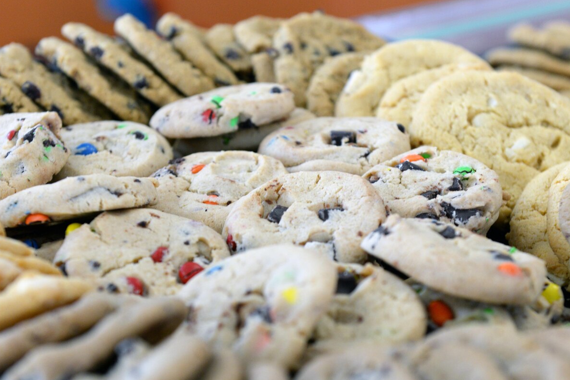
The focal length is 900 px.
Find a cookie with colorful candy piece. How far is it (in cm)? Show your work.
Location: (457, 261)
Opposite edges: (369, 234), (543, 286)
Size in the image = sqrt((543 - 369)^2 + (286 - 234)^2) = 182 px
Real size: about 7.2 cm
Depth = focal length * real size / size in the image = 900 * 7.2 / 182 = 35.6 cm
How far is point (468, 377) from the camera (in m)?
0.302
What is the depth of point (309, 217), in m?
0.410
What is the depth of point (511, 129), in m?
0.490
